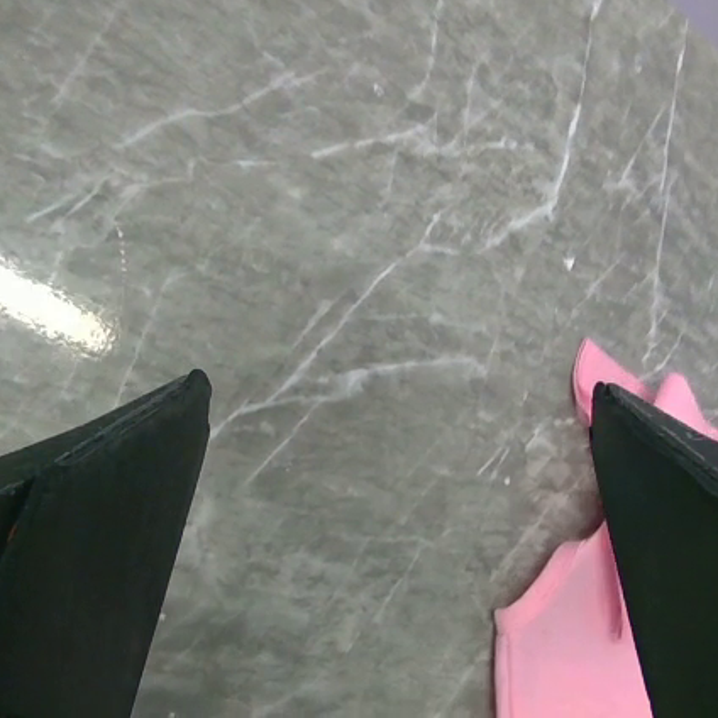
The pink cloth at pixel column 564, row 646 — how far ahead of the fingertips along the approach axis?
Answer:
1.9 cm
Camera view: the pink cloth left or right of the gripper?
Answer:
Right
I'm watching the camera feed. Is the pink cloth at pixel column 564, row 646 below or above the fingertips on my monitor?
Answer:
Below
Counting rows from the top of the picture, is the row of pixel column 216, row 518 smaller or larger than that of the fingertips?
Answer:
Larger
